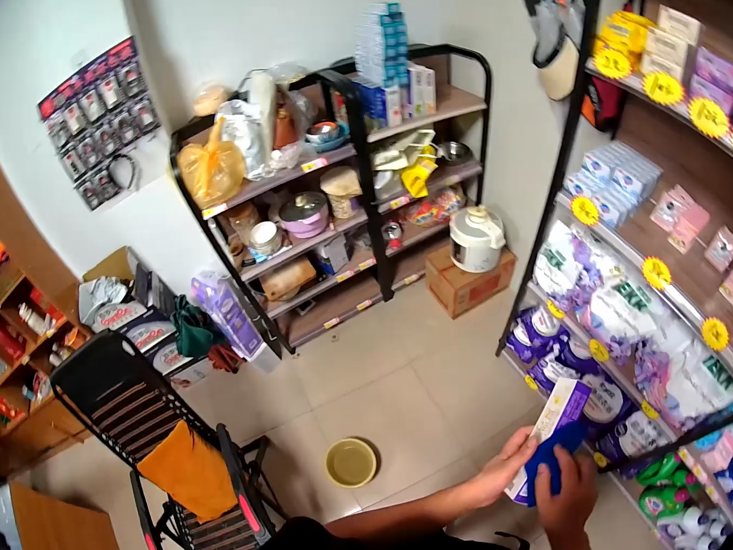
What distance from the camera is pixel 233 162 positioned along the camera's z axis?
1.03 metres

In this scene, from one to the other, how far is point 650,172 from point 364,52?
1140 millimetres

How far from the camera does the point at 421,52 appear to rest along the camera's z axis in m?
1.43

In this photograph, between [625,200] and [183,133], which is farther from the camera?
[183,133]

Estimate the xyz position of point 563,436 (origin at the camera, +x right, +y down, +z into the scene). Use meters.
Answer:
(0.267, 0.230, 0.362)

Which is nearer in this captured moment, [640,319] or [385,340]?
[640,319]

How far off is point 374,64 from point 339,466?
1.77 meters

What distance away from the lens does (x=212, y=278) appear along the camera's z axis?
4.596 feet

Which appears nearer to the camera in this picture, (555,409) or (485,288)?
(555,409)

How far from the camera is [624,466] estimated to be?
1036 mm

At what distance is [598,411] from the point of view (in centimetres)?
114.8

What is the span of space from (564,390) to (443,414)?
1.35 m

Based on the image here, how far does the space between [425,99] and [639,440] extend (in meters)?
1.81

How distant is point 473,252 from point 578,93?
40.91 inches

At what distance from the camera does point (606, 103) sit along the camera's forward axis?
74.5cm

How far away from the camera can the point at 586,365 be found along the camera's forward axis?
1.19 m

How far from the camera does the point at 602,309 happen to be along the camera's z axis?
0.88 meters

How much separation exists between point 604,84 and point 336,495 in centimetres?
205.7

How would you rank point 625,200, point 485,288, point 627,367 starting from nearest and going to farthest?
1. point 625,200
2. point 627,367
3. point 485,288

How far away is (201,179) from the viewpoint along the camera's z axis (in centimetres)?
101.3

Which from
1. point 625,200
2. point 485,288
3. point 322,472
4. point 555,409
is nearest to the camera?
point 555,409

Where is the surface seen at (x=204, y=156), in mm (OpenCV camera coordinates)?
(-561, -392, 970)

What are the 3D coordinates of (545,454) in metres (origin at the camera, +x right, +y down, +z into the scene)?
(0.240, 0.255, 0.361)
